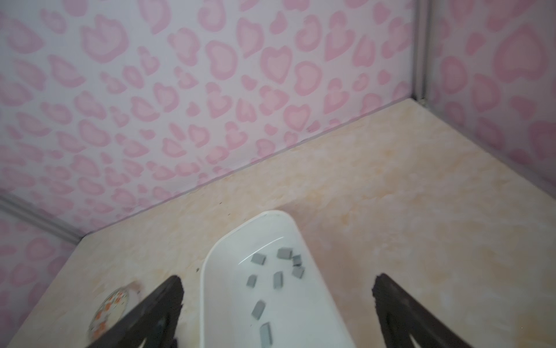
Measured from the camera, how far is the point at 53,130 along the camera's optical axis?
19.35 inches

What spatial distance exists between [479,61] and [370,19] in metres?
0.203

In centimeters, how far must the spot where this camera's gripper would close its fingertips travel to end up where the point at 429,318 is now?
6.0

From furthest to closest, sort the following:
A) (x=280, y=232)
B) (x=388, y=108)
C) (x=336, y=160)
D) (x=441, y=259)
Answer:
1. (x=388, y=108)
2. (x=336, y=160)
3. (x=280, y=232)
4. (x=441, y=259)

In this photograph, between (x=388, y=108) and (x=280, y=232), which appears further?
(x=388, y=108)

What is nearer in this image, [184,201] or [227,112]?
[227,112]

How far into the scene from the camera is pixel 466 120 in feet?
1.294

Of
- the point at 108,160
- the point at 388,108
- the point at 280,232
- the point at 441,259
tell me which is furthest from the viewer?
the point at 108,160

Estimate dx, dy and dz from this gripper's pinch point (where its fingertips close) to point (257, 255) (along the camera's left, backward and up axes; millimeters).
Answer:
(33, -252, -84)

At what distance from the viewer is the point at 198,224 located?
48.4 cm

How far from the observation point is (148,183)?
0.614 m

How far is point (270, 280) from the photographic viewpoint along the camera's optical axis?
12.25 inches

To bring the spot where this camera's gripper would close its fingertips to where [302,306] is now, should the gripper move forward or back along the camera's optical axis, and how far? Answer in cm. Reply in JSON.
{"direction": "forward", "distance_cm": 17.4}

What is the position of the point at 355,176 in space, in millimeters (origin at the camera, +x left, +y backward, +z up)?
(-154, -380, -4)

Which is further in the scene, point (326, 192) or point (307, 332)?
point (326, 192)

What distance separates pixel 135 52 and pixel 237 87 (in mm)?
214

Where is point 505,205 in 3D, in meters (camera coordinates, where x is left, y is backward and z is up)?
(-0.299, -0.254, -0.038)

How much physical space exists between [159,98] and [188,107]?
0.214ft

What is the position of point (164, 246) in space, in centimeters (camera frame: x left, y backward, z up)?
(27.8, -48.3, -16.7)

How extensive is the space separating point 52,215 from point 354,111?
1.028 metres

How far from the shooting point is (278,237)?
348 millimetres

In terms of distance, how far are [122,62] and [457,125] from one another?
0.730m

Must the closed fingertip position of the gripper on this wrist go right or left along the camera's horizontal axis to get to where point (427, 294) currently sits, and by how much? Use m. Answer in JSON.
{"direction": "right", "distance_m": 0.179}

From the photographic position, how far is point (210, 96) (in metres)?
0.469

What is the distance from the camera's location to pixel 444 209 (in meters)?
0.279

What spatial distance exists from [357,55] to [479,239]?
0.384m

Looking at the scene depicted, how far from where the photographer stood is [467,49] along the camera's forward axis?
346 millimetres
